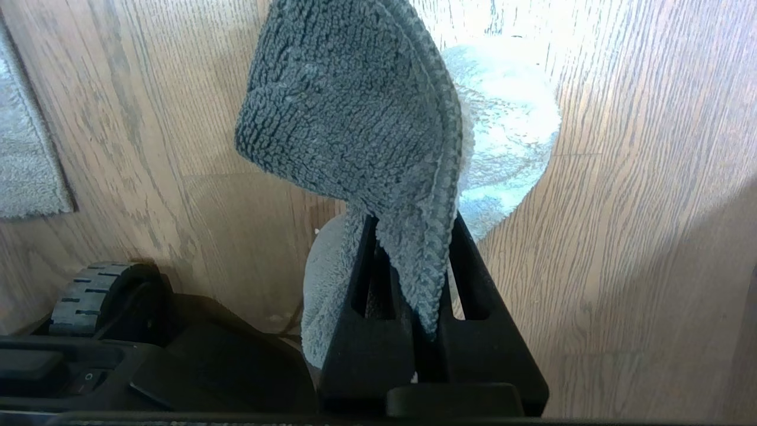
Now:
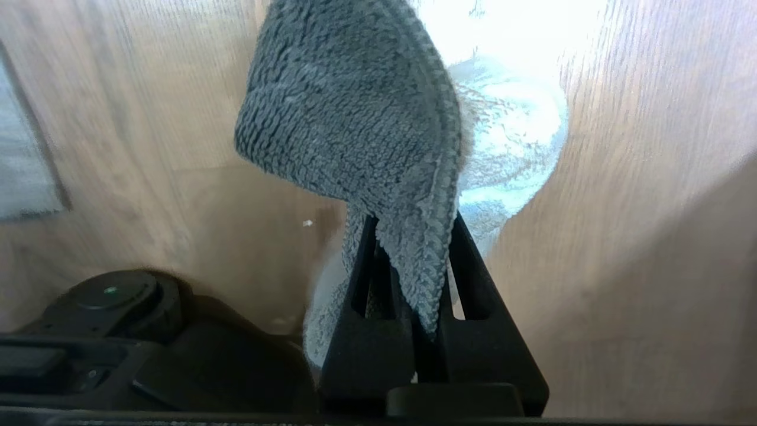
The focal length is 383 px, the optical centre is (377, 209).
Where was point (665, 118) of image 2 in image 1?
[670, 140]
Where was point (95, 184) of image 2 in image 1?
[103, 187]
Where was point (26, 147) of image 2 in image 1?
[35, 148]
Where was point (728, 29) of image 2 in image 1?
[734, 57]
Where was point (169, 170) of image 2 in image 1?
[178, 175]
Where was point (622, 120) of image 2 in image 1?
[628, 141]
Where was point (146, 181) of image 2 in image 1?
[155, 185]
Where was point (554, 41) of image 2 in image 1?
[566, 62]
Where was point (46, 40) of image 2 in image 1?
[60, 43]
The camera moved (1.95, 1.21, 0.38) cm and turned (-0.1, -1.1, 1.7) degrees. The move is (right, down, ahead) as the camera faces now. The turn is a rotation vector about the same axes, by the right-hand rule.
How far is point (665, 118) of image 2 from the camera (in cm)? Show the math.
Same point in image 1: (670, 140)
Lens distortion: small
With the camera's turn undone = (670, 140) rotated by (0.1, 1.1, -1.7) degrees = (680, 129)
Disparity in x = 680 - 665 = 15 px
Pixels from centre = 680 - 377 = 303 px
Depth = (focal length * move right - pixels from centre * move ahead) / disparity = (383 * 1.95 - 303 * 0.38) / 15 = (746.85 - 115.14) / 15 = 631.71 / 15 = 42.1 cm
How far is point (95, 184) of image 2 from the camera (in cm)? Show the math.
Same point in image 1: (103, 187)
Lens distortion: small
With the camera's turn undone = (103, 187) rotated by (0.1, 1.1, -1.7) degrees = (113, 195)
Disparity in x = 113 - 95 = 18 px
Pixels from centre = 113 - 377 = -264 px
Depth = (focal length * move right - pixels from centre * move ahead) / disparity = (383 * 1.95 - (-264) * 0.38) / 18 = (746.85 - (-100.32)) / 18 = 847.17 / 18 = 47.1 cm
